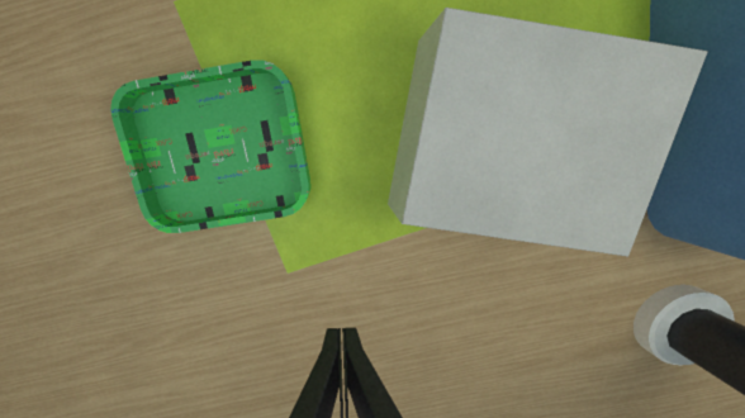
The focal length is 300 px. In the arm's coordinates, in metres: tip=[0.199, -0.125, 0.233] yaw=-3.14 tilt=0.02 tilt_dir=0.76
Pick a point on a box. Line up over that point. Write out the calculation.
Box: at (537, 131)
Going straight down, the gripper lands at: (340, 235)
Offset right in the image ≈ 0.150 m
Offset up in the image ≈ 0.104 m
Image right, in the arm's axes = (cos(yaw), sin(yaw)) = (cos(-3.14), sin(-3.14)) = (-1.000, -0.002)
Image up, in the arm's axes = (-sin(yaw), cos(yaw)) = (0.002, -1.000)
Move = offset right * image right + offset up * image up = 0.150 * (-1.000, -0.002) + 0.104 * (0.002, -1.000) = (-0.150, -0.104) m
Target = tip + move = (0.199, -0.125) + (-0.150, -0.104) = (0.049, -0.229) m
Length of the move = sqrt((-0.150)^2 + (-0.104)^2) = 0.183 m
Lined up before moving (within 0.02 m)? 0.183 >= 0.02, so no
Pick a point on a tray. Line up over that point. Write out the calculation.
Tray: at (213, 146)
Going straight down, the gripper lands at: (340, 235)
Offset right in the image ≈ -0.124 m
Offset up in the image ≈ 0.098 m
Image right, in the arm's axes = (cos(yaw), sin(yaw)) = (cos(-3.14), sin(-3.14)) = (-1.000, -0.002)
Image up, in the arm's axes = (-sin(yaw), cos(yaw)) = (0.002, -1.000)
Move = offset right * image right + offset up * image up = -0.124 * (-1.000, -0.002) + 0.098 * (0.002, -1.000) = (0.124, -0.098) m
Target = tip + move = (0.199, -0.125) + (0.124, -0.098) = (0.323, -0.223) m
Length of the move = sqrt(0.124^2 + (-0.098)^2) = 0.158 m
Lined up before moving (within 0.02 m)? 0.158 >= 0.02, so no
